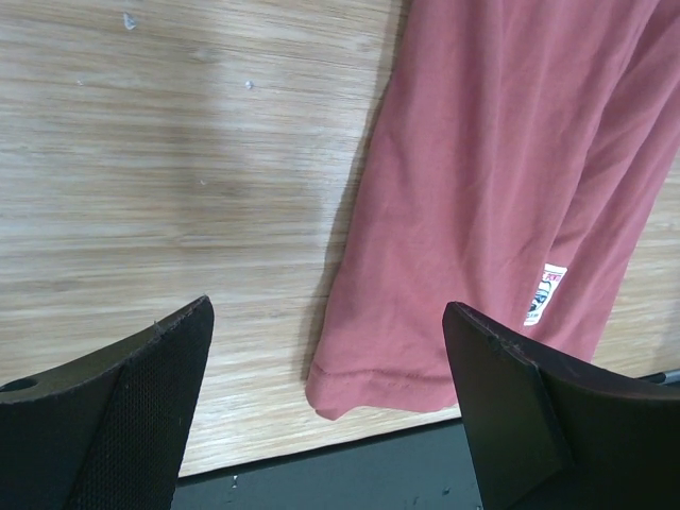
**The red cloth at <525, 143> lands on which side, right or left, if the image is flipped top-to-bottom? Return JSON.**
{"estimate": "right"}

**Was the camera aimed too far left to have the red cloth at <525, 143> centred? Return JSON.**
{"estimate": "yes"}

